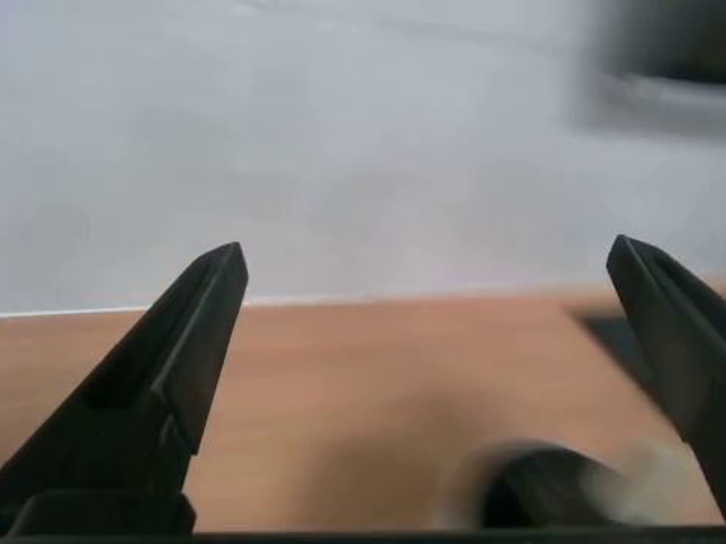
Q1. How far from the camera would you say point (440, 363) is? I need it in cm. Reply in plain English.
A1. Point (440, 363) has a depth from the camera of 70.0 cm.

